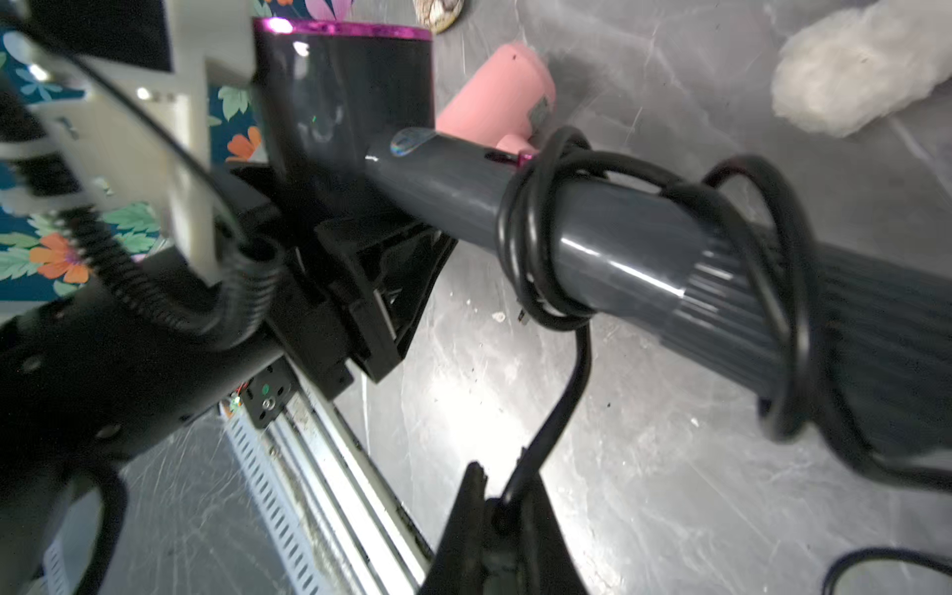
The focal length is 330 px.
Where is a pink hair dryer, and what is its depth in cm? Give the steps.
Pixel: (494, 114)
Opposite edges: (471, 78), (533, 132)
Size in pixels = √((533 − 471)² + (132 − 78)²) = 82 px
Physical size ≈ 7.1 cm
Depth = focal length × physical size / size in pixels = 330 × 7.1 / 82 = 28.6 cm
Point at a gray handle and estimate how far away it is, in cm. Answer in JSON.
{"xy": [610, 255], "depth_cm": 9.0}
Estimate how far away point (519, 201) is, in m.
0.10
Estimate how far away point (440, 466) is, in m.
0.32
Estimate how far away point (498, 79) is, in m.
0.29
